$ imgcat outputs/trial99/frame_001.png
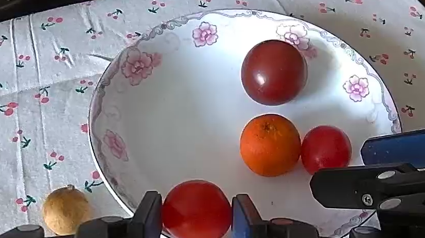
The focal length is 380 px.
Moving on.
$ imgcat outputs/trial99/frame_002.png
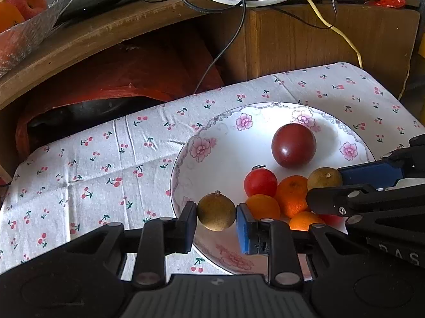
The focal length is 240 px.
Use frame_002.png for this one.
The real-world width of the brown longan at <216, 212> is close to 27 mm.
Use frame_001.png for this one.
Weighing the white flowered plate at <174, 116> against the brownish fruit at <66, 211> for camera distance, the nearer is the brownish fruit.
